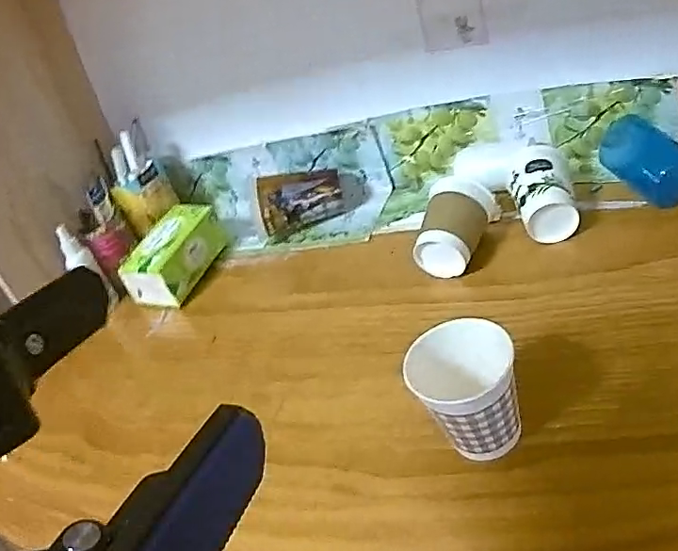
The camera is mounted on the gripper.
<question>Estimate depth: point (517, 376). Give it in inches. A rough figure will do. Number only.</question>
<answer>17</answer>
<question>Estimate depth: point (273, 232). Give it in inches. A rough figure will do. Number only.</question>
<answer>28</answer>
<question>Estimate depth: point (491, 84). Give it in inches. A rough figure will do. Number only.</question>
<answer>24</answer>
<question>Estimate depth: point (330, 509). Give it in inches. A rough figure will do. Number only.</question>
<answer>16</answer>
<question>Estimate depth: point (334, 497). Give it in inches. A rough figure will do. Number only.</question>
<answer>16</answer>
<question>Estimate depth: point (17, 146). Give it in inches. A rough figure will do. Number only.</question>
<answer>27</answer>
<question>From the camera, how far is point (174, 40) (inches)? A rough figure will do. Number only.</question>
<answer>28</answer>
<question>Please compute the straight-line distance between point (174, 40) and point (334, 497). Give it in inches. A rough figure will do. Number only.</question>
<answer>23</answer>
